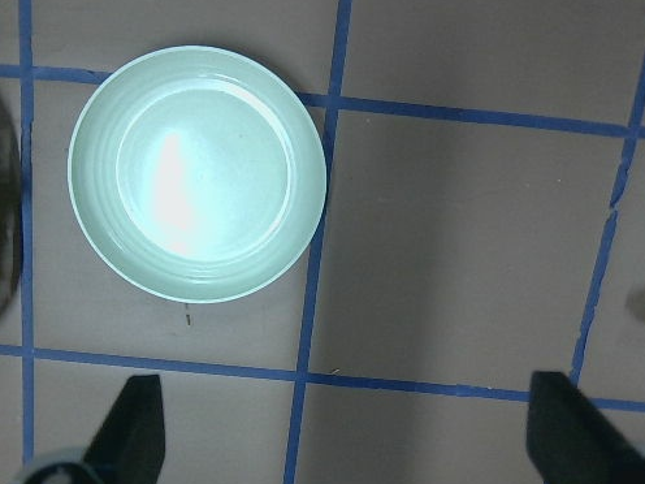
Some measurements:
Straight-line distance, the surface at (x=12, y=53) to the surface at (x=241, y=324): 27.6 centimetres.
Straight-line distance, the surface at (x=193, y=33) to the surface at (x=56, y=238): 19.8 centimetres.
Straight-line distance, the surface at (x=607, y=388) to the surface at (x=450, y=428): 14.2 centimetres.
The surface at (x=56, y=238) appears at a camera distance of 48.7 centimetres.
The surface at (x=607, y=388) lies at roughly 54.2 centimetres from the camera.
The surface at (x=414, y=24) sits 45.7 centimetres from the camera.
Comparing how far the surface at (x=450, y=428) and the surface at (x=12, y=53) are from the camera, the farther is the surface at (x=450, y=428).
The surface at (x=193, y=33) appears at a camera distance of 45.2 centimetres.
